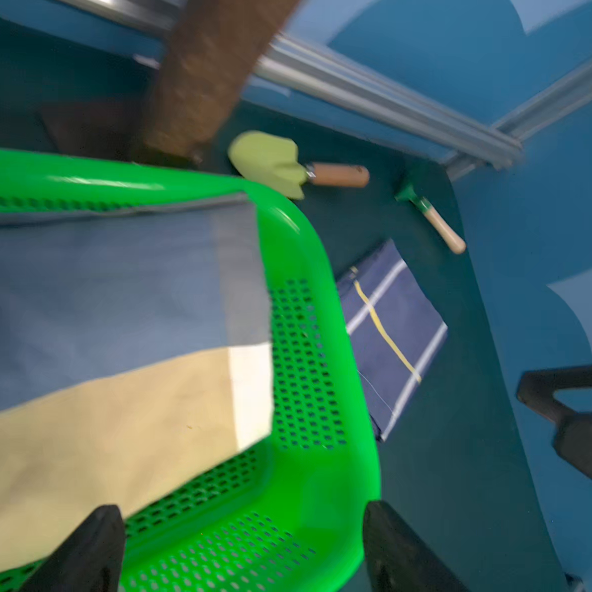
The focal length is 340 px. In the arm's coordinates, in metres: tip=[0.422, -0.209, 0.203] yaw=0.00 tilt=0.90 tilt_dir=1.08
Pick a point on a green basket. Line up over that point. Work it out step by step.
Green basket: at (259, 525)
Going straight down, the gripper lands at: (132, 443)
Gap right in the image ≈ 0.103 m
Gap up in the image ≈ -0.061 m
Image right, in the arm's axes = (cos(yaw), sin(yaw)) = (cos(0.00), sin(0.00)) = (1.000, 0.000)
Image up, in the arm's axes = (-sin(yaw), cos(yaw)) = (0.000, 1.000)
Move = gap right · image right + gap up · image up = 0.103 · (1.000, 0.000) + (-0.061) · (0.000, 1.000) = (0.103, -0.061) m
New position = tip + move = (0.422, -0.209) + (0.103, -0.061) = (0.525, -0.270) m
Distance to move = √(0.103² + (-0.061)²) = 0.120 m
Lined up to begin with (within 0.02 m)? 0.120 ≥ 0.02, so no
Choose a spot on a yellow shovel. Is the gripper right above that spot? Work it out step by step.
Yellow shovel: at (263, 155)
Going straight down, the gripper lands at: (132, 443)
Gap right in the image ≈ 0.123 m
Gap up in the image ≈ 0.272 m
Image right, in the arm's axes = (cos(yaw), sin(yaw)) = (cos(0.00), sin(0.00)) = (1.000, 0.000)
Image up, in the arm's axes = (-sin(yaw), cos(yaw)) = (0.000, 1.000)
Move = gap right · image right + gap up · image up = 0.123 · (1.000, 0.000) + 0.272 · (0.000, 1.000) = (0.123, 0.272) m
New position = tip + move = (0.422, -0.209) + (0.123, 0.272) = (0.545, 0.063) m
Distance to move = √(0.123² + 0.272²) = 0.299 m
Lined up (within 0.02 m)? 0.299 ≥ 0.02, so no
